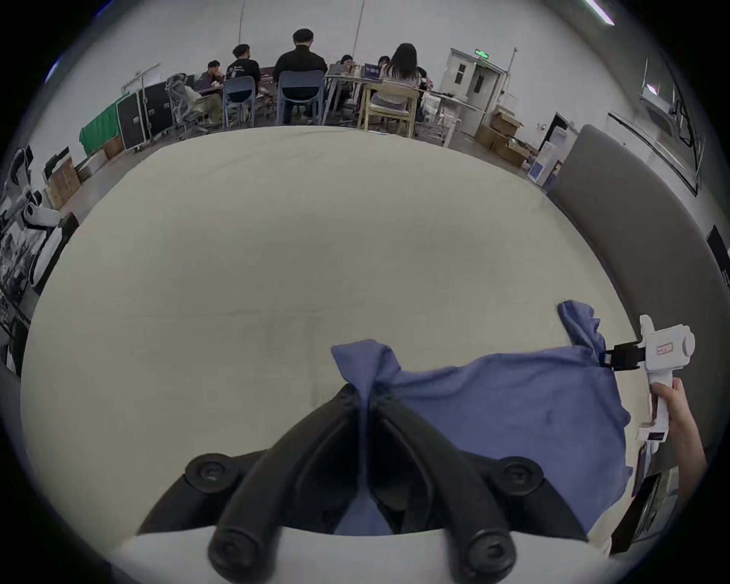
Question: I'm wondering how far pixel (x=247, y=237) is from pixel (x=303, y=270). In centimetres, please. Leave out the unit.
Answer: 11.3

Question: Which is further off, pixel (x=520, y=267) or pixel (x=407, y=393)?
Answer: pixel (x=520, y=267)

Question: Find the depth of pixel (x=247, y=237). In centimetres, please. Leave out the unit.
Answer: 28.5

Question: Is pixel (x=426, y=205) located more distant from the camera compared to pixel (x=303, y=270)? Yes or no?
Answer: yes

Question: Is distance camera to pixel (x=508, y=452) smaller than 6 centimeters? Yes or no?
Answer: no

